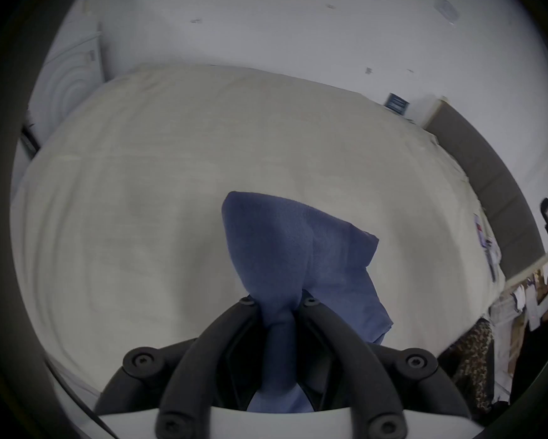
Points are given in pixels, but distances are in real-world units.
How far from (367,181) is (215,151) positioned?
31.2 centimetres

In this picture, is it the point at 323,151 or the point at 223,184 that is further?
the point at 323,151

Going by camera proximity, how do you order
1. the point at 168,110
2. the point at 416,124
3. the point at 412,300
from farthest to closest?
the point at 416,124 > the point at 168,110 > the point at 412,300

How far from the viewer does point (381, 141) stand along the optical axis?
478 mm

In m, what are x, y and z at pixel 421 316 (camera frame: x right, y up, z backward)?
(0.261, -0.179, -0.215)

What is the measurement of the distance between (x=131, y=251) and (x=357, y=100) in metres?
1.018

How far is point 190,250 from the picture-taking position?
20.4 centimetres

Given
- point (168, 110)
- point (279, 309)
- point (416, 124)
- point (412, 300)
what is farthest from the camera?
point (416, 124)

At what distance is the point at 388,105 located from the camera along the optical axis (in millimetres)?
854

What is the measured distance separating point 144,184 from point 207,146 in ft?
0.424

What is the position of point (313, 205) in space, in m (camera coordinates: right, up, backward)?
(0.063, 0.023, -0.277)

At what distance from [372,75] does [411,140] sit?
1.638 ft

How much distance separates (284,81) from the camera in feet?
1.976

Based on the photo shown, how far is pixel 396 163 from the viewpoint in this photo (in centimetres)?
43.0

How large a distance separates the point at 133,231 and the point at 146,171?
10.8 cm

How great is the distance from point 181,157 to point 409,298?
46.3 centimetres

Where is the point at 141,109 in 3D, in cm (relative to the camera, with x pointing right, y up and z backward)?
(-35.0, 28.0, -32.2)

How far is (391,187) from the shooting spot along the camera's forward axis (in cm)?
36.0

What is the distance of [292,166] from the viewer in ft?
1.015

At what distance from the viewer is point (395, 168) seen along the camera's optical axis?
415 millimetres

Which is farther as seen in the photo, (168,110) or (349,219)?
(168,110)

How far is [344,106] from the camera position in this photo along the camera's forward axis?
57.4cm

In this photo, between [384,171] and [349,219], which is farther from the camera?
[384,171]
